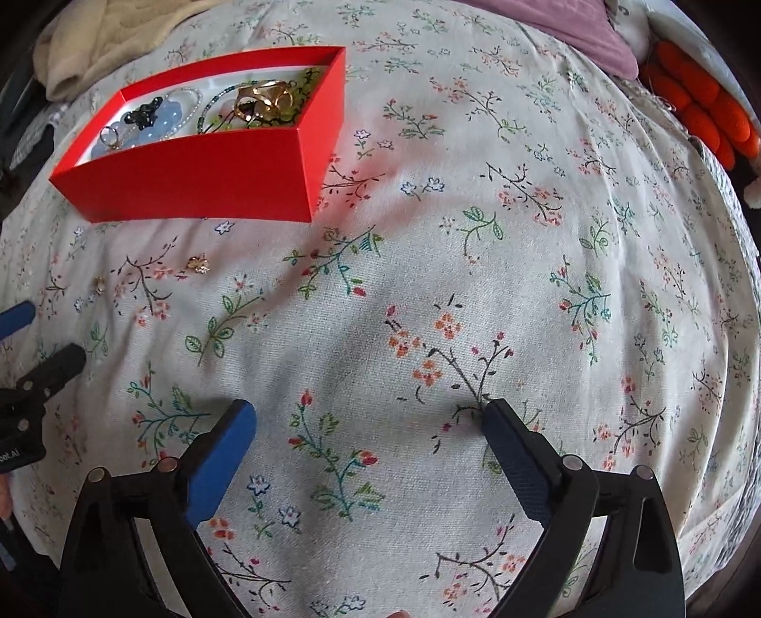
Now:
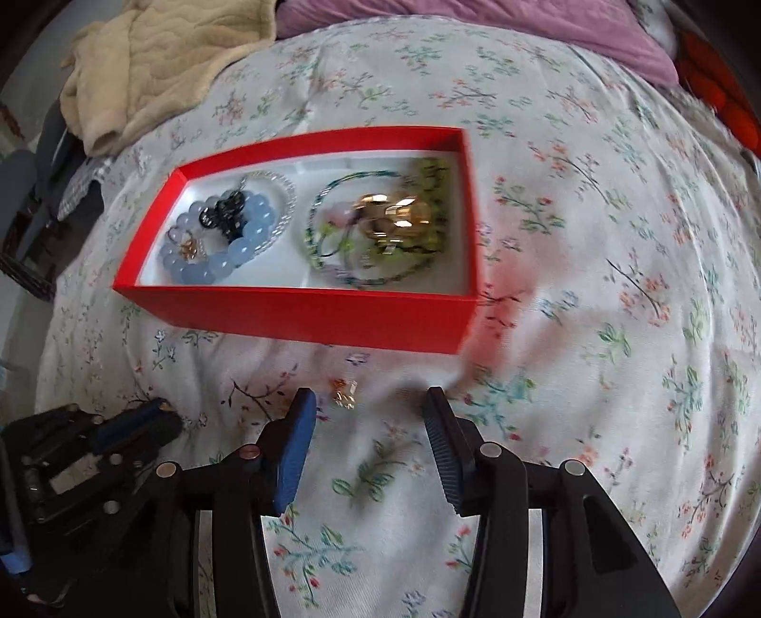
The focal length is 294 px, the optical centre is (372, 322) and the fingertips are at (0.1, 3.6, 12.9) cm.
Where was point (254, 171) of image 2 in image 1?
[176, 88]
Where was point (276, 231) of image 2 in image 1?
[180, 125]
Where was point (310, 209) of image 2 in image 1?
[206, 105]
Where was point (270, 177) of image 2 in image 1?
[187, 90]
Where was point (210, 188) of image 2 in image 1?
[141, 103]
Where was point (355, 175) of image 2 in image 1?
[250, 84]
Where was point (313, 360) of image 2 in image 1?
[190, 232]
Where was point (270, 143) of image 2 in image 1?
[194, 65]
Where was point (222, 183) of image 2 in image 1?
[150, 99]
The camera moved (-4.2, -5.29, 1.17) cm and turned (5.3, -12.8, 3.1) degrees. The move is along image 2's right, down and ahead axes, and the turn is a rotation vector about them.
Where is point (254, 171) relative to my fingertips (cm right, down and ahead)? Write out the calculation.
Same point in image 1: (176, 88)
Lens distortion: too large to triangulate
Estimated depth ≈ 15.0 cm
Right of the camera ≈ -7.2 cm
Down from the camera ≈ -9.1 cm
Offset = (right, down, depth) − fingertips = (-7.2, -9.1, 15.0) − (0.1, 3.6, 12.9) = (-7.3, -12.7, 2.1) cm
Between the fingers? no
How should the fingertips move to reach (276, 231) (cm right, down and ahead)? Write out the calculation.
Same point in image 1: (180, 125)
Lens distortion: too large to triangulate
Estimated depth ≈ 13.5 cm
Right of the camera ≈ -4.8 cm
Down from the camera ≈ -4.5 cm
Offset = (right, down, depth) − fingertips = (-4.8, -4.5, 13.5) − (0.1, 3.6, 12.9) = (-4.9, -8.1, 0.6) cm
Between the fingers? no
